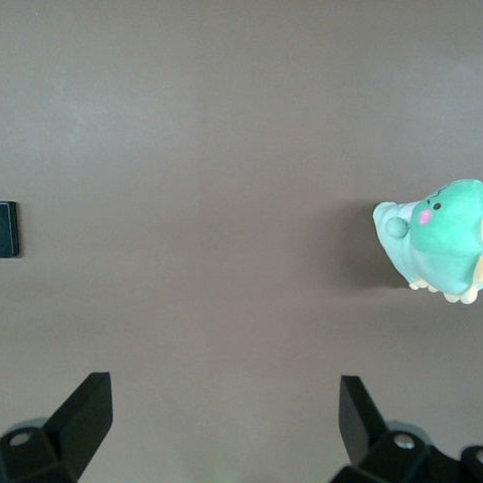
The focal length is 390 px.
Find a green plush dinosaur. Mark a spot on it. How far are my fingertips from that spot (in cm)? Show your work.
Where the fingertips would meet: at (229, 384), depth ≈ 16.4 cm
Green plush dinosaur: at (449, 236), depth ≈ 40.0 cm
Forward = object depth − fingertip depth = 40.0 − 16.4 = 23.6 cm
Right of the fingertips ≈ 21.1 cm
Down from the fingertips ≈ -6.6 cm
Distance = √(forward² + right² + down²) = √(23.6² + 21.1² + (-6.6)²) = 32.3 cm
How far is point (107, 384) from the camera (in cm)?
15.3
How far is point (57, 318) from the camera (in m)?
0.61
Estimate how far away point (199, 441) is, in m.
0.64
